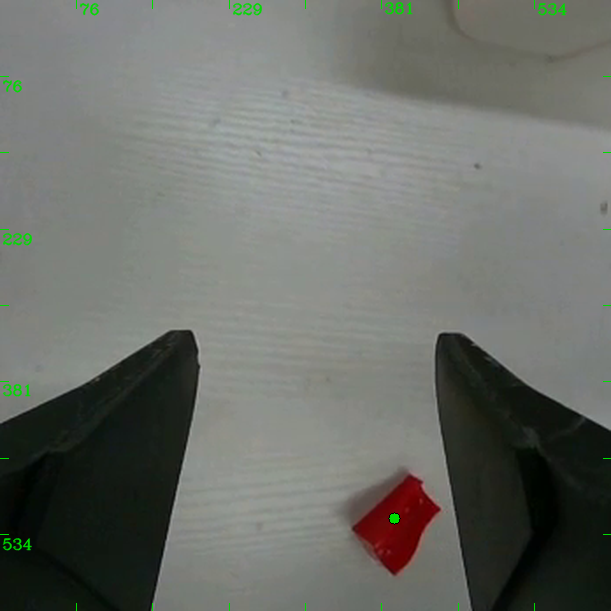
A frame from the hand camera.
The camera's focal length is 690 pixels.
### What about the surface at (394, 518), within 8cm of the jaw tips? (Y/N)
N

